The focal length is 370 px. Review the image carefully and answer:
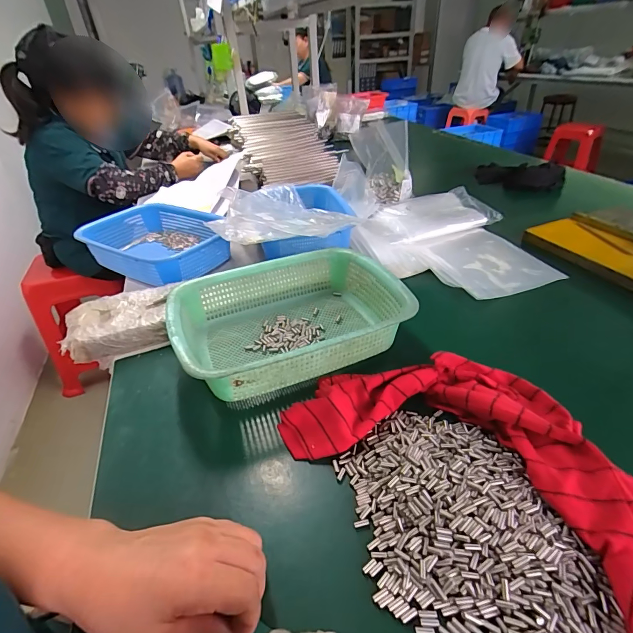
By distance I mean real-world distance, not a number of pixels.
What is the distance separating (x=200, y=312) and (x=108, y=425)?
18.9 cm

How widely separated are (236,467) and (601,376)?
0.598 meters

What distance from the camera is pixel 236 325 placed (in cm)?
55.9

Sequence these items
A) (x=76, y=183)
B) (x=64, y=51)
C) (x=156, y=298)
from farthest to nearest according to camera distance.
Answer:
(x=76, y=183) > (x=64, y=51) > (x=156, y=298)

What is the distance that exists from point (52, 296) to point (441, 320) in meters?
1.341

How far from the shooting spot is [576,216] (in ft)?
2.494

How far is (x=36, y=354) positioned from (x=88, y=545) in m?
1.681

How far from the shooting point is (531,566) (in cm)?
27.9

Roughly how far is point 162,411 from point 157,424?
0.019 metres

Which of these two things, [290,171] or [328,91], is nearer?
[290,171]

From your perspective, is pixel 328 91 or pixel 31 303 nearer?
pixel 31 303

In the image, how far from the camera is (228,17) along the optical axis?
4.710 ft

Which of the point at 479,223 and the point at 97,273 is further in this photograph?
the point at 97,273

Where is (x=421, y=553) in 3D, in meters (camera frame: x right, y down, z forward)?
(0.085, 0.192, 0.298)

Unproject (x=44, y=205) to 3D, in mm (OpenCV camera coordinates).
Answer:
(-838, -343, 1139)

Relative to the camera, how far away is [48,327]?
1377 mm

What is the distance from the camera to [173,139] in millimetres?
1333

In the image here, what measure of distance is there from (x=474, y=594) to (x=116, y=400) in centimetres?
43.0

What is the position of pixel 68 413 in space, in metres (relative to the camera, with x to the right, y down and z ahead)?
(-1.015, 0.399, 1.515)

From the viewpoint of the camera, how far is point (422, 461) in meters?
0.352

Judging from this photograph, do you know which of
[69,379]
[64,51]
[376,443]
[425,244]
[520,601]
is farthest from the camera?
[69,379]

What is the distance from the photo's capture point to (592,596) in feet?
0.886

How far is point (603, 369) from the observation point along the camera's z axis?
603 mm
